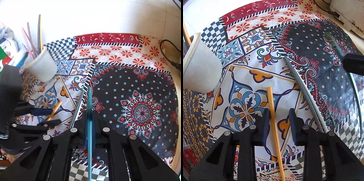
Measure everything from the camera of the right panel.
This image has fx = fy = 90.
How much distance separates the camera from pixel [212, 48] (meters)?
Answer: 0.169 meters from the camera.
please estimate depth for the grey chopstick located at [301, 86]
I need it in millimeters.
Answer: That's 129 millimeters.
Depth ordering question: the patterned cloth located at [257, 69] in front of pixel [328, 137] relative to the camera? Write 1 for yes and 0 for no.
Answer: 0
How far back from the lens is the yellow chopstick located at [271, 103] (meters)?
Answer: Its depth is about 0.126 meters.
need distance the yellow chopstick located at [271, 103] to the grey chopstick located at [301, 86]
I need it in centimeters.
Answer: Just about 5.3 centimeters.
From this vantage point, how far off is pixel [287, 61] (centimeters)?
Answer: Approximately 13.9 centimeters.
